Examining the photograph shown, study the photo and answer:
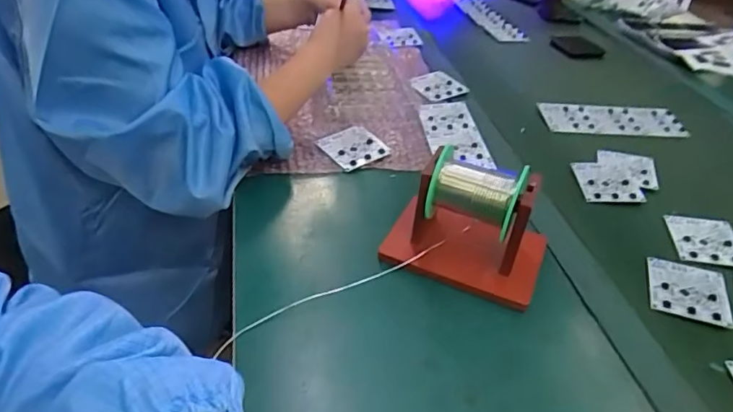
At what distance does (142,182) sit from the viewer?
0.541 m

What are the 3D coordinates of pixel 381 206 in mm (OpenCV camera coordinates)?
(16, 1, 544)

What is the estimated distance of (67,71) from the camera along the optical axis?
1.615 feet

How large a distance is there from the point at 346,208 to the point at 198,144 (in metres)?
0.164

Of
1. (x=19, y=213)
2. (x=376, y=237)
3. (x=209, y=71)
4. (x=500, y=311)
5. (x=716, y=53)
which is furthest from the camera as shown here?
(x=716, y=53)

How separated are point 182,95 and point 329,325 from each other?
279 mm

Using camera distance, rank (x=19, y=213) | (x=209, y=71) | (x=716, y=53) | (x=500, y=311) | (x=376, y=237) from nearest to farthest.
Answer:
1. (x=500, y=311)
2. (x=376, y=237)
3. (x=209, y=71)
4. (x=19, y=213)
5. (x=716, y=53)

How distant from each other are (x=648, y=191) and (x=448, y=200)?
1.029 ft

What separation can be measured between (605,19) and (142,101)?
1.034 metres

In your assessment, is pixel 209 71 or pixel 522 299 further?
pixel 209 71

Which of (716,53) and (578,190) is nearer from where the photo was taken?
(578,190)

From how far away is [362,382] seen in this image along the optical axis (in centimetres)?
37.8

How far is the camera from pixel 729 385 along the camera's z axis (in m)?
0.409

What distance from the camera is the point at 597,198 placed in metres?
0.598

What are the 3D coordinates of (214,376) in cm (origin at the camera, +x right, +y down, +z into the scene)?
(-7.7, 8.6, 26.3)

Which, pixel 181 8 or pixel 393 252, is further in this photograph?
pixel 181 8

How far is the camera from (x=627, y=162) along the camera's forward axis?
0.657 metres

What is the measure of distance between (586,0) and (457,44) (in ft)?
1.292

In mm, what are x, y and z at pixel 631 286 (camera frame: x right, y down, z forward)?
(253, 77, 492)

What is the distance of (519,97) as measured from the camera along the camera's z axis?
3.271 ft

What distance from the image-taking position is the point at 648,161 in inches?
25.85

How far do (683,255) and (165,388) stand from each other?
513mm

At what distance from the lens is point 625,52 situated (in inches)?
39.13
